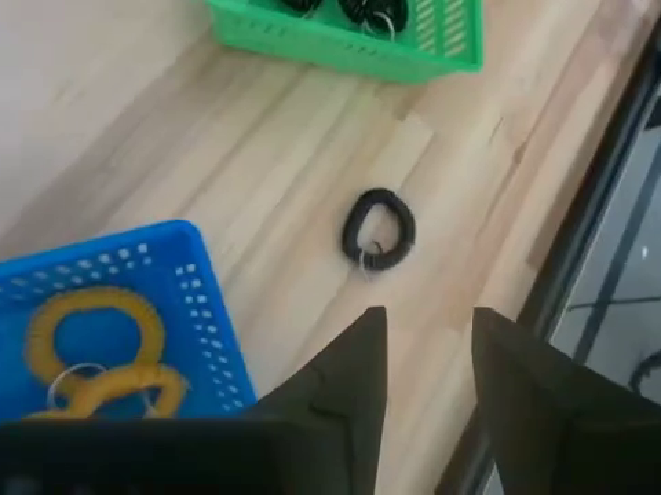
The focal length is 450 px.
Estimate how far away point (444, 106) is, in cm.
31.2
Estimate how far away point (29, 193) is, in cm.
20.0
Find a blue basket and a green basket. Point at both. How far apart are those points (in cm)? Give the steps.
Blue basket: at (149, 260), depth ≈ 20.2 cm
Green basket: at (448, 19), depth ≈ 27.1 cm
Offset across the image ≈ 20.6 cm
Depth offset = 27.1 − 20.2 = 6.9 cm
Distance = √(offset across the image² + depth offset²) = √(20.6² + 6.9²) = 21.7 cm
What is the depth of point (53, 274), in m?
0.170
